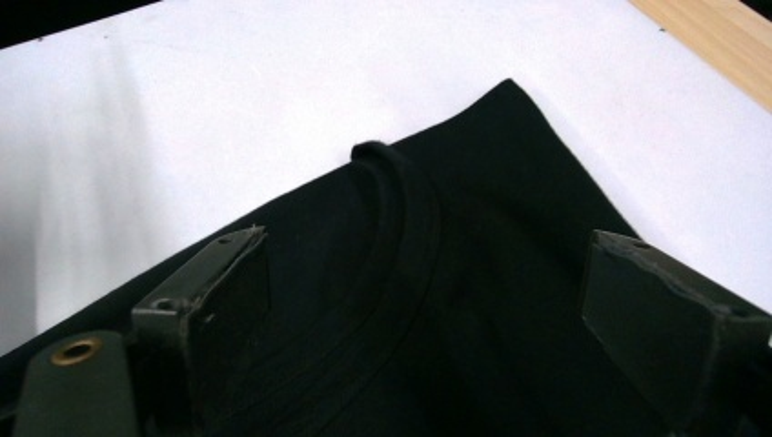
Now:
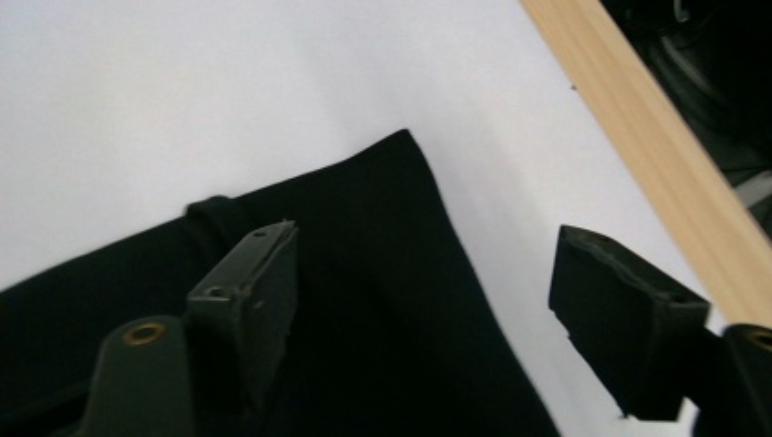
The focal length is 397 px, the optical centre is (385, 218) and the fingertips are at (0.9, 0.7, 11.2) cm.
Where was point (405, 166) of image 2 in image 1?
[516, 110]
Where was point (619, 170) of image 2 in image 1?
[728, 91]
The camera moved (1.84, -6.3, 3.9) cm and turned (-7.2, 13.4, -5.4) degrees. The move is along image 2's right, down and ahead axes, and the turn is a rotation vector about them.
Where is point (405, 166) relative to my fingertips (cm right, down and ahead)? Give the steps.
Same point in image 1: (516, 110)
Lens distortion: small
Corrected for the turn = (516, 110) rotated by (7.2, -13.4, 5.4) degrees = (434, 70)
Parallax in y = 70 − 166 = -96 px
Pixels from centre = 70 − 218 = -148 px
Depth = (focal length × move down − pixels from centre × move ahead) ÷ parallax = (397 × (-6.3) − (-148) × 3.9) ÷ (-96) = (-2501.1 − (-577.2)) ÷ (-96) = -1923.9 ÷ (-96) = 20.0 cm
Right of the camera = (x − centre x) × depth ÷ focal length = (405 − 385) × 20.0 ÷ 397 = 1.0 cm
Down from the camera = (y − centre y) × depth ÷ focal length = (166 − 218) × 20.0 ÷ 397 = -2.6 cm
Offset = (right, down, depth) − fingertips = (1.0, -2.6, 20.0) − (0.9, 0.7, 11.2) = (0.1, -3.3, 8.8) cm
Is that point where the fingertips would close? no
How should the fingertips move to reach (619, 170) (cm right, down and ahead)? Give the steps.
Same point in image 1: (728, 91)
Lens distortion: small
Corrected for the turn = (728, 91) rotated by (7.2, -13.4, 5.4) degrees = (611, 84)
Parallax in y = 84 − 170 = -86 px
Pixels from centre = 84 − 218 = -134 px
Depth = (focal length × move down − pixels from centre × move ahead) ÷ parallax = (397 × (-6.3) − (-134) × 3.9) ÷ (-86) = (-2501.1 − (-522.6)) ÷ (-86) = -1978.5 ÷ (-86) = 23.0 cm
Right of the camera = (x − centre x) × depth ÷ focal length = (619 − 385) × 23.0 ÷ 397 = 13.6 cm
Down from the camera = (y − centre y) × depth ÷ focal length = (170 − 218) × 23.0 ÷ 397 = -2.8 cm
Offset = (right, down, depth) − fingertips = (13.6, -2.8, 23.0) − (0.9, 0.7, 11.2) = (12.7, -3.5, 11.8) cm
Is that point where the fingertips would close? no
